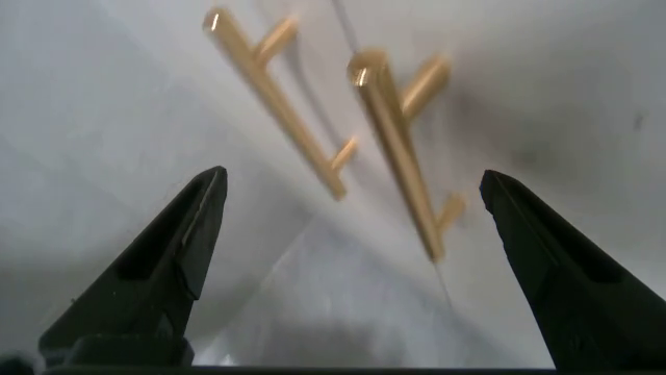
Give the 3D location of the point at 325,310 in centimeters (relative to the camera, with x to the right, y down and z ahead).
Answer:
(-1.0, 30.4, 83.1)

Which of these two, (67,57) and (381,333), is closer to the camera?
(67,57)

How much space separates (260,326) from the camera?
34.72 inches

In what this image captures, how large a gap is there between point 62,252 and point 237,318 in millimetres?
486

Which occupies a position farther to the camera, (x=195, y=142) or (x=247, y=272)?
(x=247, y=272)

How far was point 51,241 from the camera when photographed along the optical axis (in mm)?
522

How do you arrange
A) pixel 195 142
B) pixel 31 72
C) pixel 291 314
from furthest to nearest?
1. pixel 291 314
2. pixel 195 142
3. pixel 31 72

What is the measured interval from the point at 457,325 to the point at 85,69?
2.560 ft

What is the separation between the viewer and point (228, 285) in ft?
2.799

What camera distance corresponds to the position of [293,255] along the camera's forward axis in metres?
0.933

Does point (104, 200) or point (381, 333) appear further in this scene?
point (381, 333)

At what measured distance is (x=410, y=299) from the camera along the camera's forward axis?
76.5cm

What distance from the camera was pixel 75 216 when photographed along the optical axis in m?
0.527

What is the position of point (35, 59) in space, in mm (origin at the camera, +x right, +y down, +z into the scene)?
(-347, -150, 401)

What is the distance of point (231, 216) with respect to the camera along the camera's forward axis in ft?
2.457

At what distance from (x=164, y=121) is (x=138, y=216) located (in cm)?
18.1

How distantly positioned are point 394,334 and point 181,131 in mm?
600

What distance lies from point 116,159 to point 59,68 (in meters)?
0.151

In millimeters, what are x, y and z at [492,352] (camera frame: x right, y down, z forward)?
(323, 327, 663)

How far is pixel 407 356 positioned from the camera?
71.8 cm

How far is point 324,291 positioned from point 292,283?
0.308 feet

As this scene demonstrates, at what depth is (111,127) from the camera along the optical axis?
501mm

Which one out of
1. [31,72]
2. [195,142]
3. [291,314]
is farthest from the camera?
[291,314]
